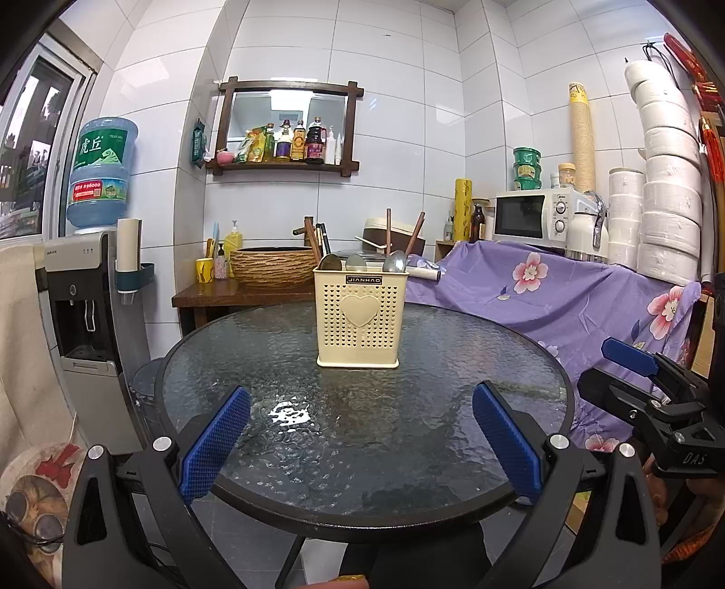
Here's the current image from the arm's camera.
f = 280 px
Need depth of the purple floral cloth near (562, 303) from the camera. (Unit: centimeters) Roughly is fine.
Around 71 centimeters.
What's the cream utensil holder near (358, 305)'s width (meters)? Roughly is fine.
Around 0.13 meters.
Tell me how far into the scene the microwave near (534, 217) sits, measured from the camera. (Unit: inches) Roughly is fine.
Around 38 inches.
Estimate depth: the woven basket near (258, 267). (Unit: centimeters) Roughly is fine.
Around 95 centimeters.
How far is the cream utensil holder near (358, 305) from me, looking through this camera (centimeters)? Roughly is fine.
Around 42 centimeters.
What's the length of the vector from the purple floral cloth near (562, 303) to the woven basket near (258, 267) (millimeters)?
Around 1042 millimeters.
